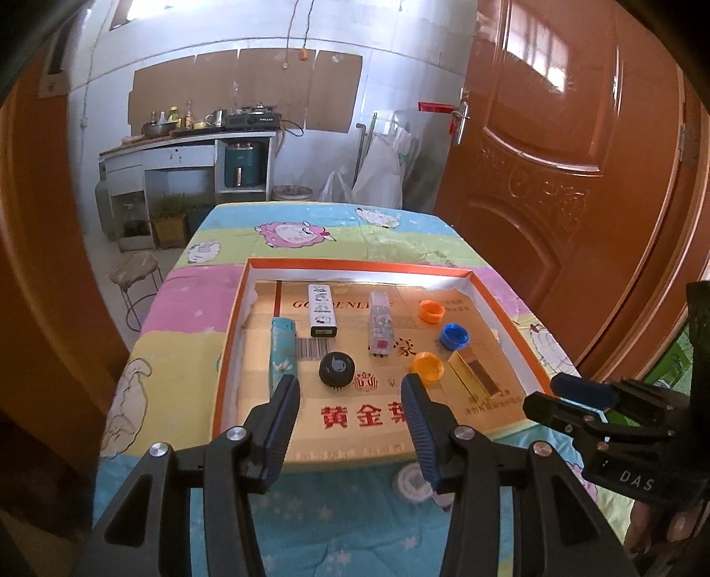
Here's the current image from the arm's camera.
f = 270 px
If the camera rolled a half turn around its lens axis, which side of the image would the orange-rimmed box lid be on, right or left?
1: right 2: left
1
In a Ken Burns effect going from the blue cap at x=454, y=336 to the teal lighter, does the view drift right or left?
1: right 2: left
2
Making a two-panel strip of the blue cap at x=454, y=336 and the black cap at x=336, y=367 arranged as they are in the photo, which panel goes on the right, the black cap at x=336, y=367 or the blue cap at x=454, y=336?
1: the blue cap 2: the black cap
1
